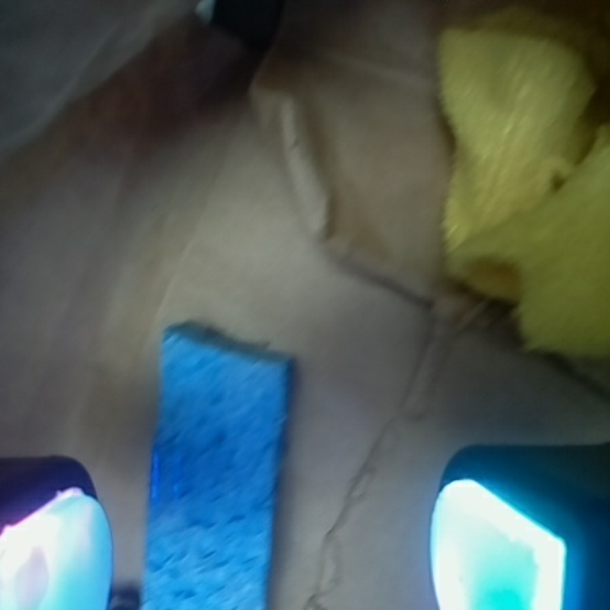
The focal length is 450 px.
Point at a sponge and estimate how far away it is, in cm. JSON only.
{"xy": [211, 487], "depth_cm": 8.9}
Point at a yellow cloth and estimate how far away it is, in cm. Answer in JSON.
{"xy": [575, 203], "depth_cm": 6.7}
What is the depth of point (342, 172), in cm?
10.2
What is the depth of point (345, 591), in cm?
10.4
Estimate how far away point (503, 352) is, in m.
0.102
